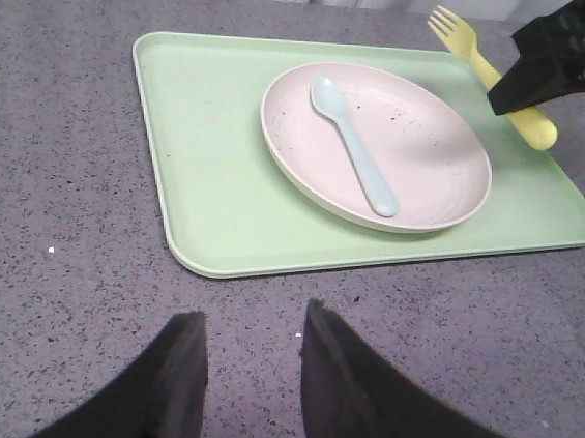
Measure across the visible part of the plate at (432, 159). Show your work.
True size ≈ 19.4 cm
Opposite edges: (264, 93), (483, 202)
Size in pixels = √((483 - 264)² + (202 - 93)²) = 245 px
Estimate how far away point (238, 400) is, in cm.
28.5
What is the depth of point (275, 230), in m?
0.37
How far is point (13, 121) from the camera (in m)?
0.38
